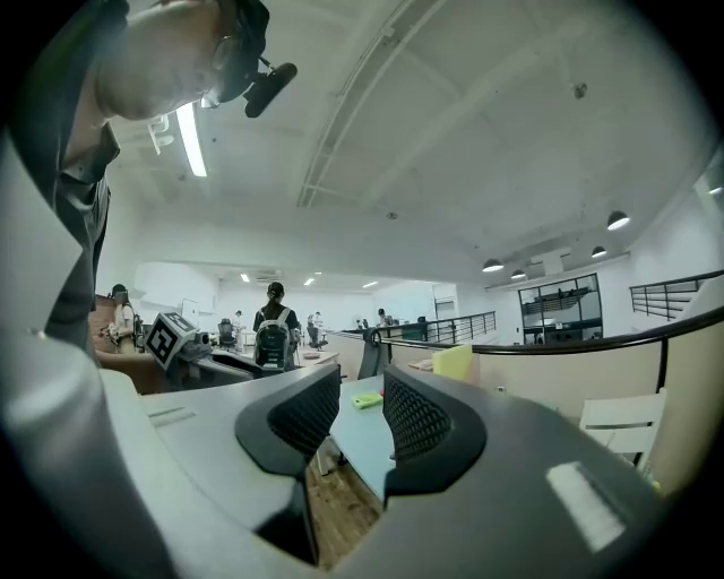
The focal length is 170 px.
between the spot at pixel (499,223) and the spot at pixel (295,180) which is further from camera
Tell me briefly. I think the spot at pixel (499,223).
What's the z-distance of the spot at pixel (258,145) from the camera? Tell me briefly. I'd say 1.74 meters.
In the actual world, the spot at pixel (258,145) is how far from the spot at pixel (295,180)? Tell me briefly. I get 0.77 meters.
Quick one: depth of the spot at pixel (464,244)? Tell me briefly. Around 4.87 meters.
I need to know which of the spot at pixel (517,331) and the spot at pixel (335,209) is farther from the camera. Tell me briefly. The spot at pixel (517,331) sits farther back.
